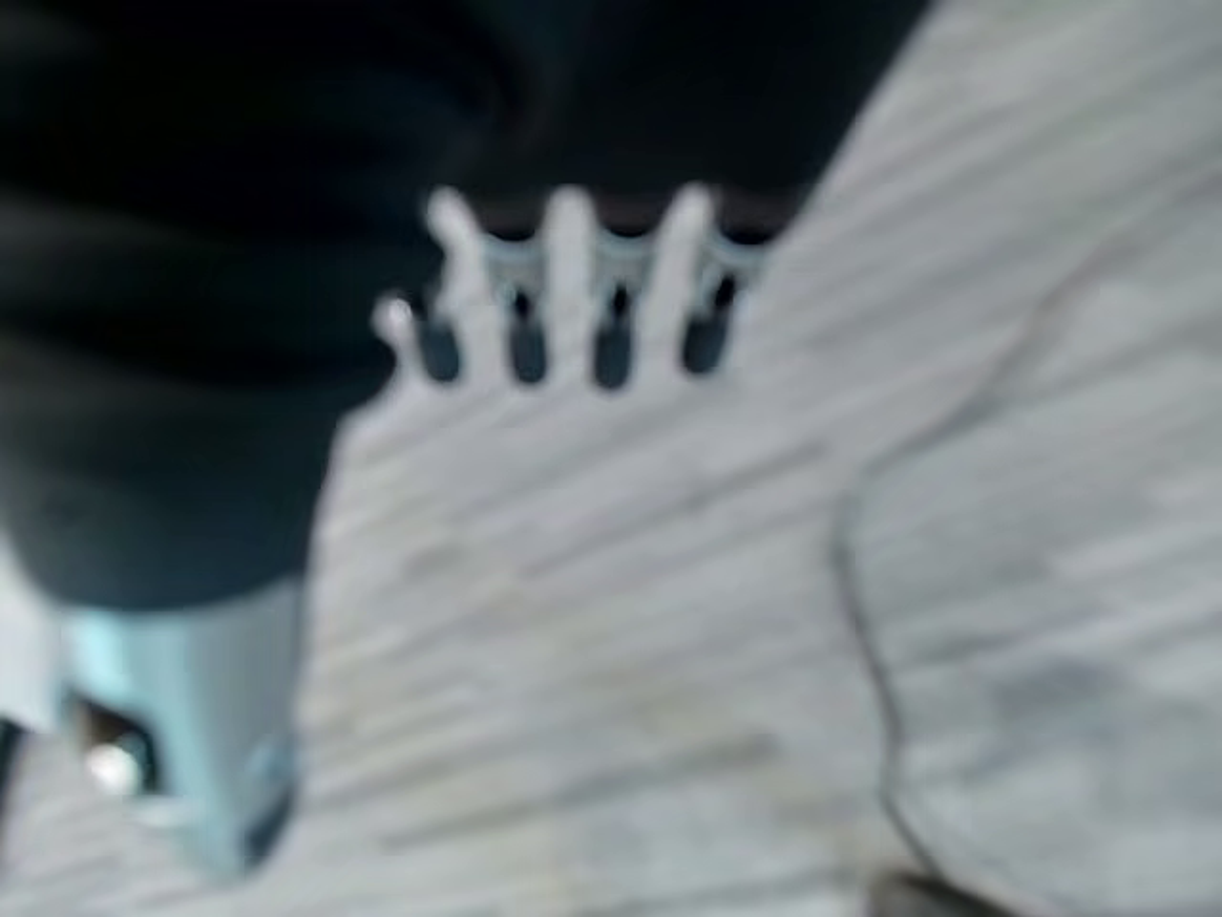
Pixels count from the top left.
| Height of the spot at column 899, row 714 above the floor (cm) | 0.0 |
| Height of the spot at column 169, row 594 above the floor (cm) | 63.2 |
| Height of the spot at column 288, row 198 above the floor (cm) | 65.4 |
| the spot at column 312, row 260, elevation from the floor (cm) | 64.8 |
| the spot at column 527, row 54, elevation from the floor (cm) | 64.3 |
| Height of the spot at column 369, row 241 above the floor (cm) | 64.3 |
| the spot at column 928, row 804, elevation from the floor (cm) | 0.0 |
